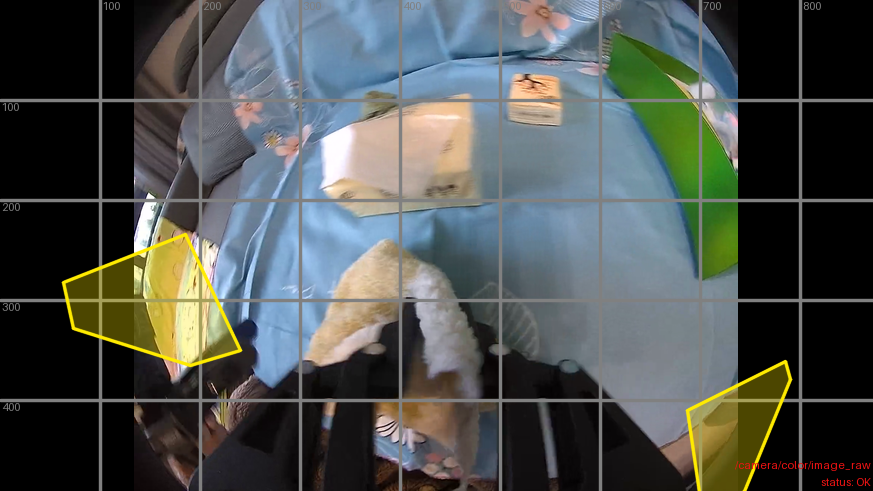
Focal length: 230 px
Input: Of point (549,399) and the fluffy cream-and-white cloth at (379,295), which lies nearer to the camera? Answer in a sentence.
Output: Point (549,399) is nearer the lens.
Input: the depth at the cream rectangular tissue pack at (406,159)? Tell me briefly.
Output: Roughly 13.5 cm.
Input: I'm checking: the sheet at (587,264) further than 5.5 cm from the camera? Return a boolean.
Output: true
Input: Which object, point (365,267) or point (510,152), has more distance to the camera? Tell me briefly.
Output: Point (510,152), I'd say.
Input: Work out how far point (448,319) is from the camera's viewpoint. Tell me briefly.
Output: 9.3 cm or so.
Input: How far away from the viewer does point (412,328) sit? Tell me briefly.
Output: Estimated at 9.2 cm.
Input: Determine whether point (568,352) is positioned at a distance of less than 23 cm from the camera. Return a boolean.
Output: true
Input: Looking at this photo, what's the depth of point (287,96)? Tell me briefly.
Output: 33.4 cm from the camera.
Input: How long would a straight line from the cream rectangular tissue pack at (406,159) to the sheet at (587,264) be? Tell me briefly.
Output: Around 13.7 cm.
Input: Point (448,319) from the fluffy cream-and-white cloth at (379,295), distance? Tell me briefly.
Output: ~5.0 cm
